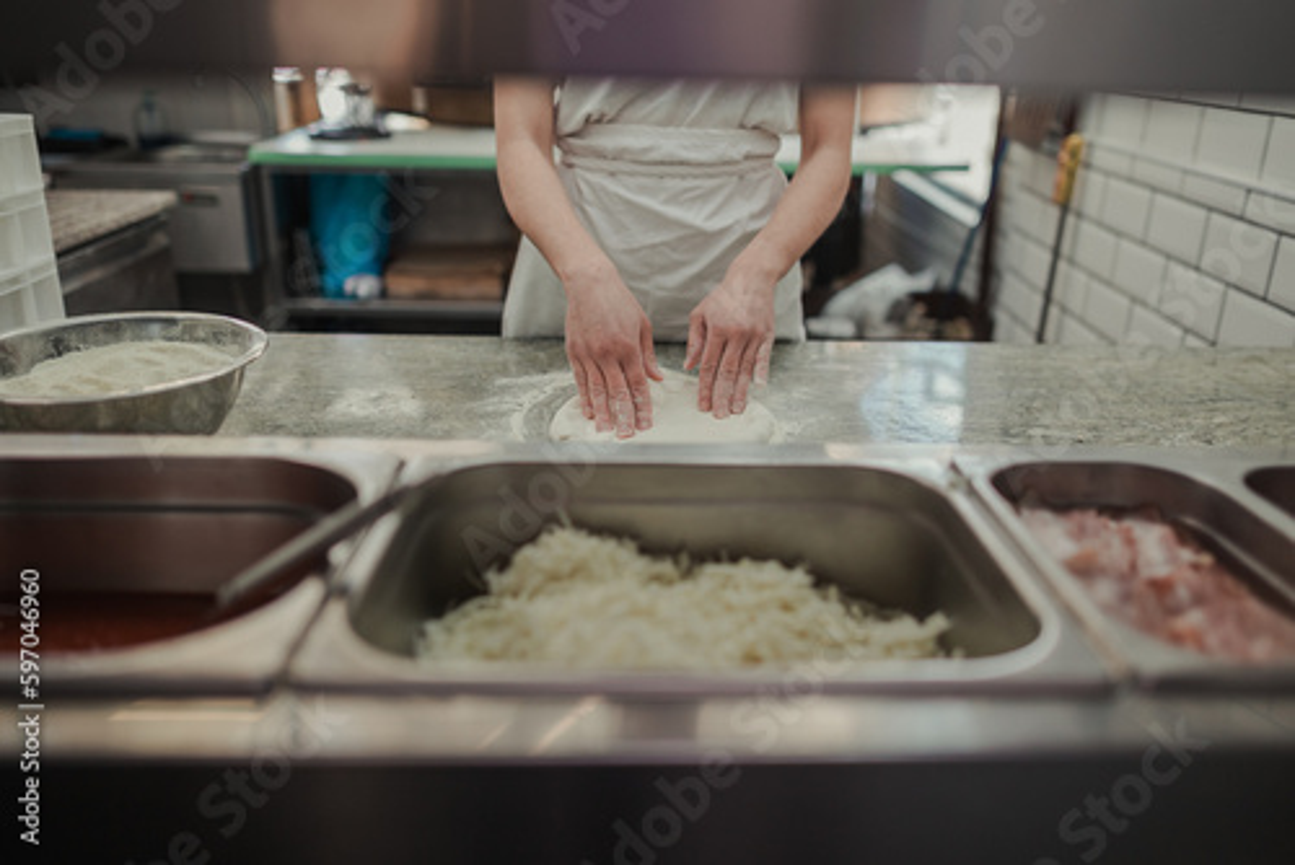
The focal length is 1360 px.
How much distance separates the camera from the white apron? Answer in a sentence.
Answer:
The white apron sits 1.72 m from the camera.
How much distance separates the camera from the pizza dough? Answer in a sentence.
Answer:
The pizza dough sits 1.39 m from the camera.
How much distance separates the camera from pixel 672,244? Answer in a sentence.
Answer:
Pixel 672,244 sits 1.74 m from the camera.
